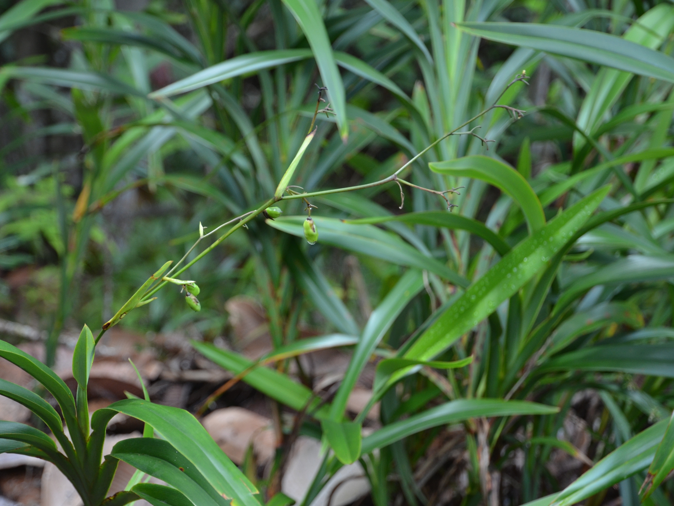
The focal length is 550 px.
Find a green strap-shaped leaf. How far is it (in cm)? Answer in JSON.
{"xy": [505, 278], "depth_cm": 33.8}
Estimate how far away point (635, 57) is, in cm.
32.8
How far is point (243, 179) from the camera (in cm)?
49.0
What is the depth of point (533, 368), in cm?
38.5
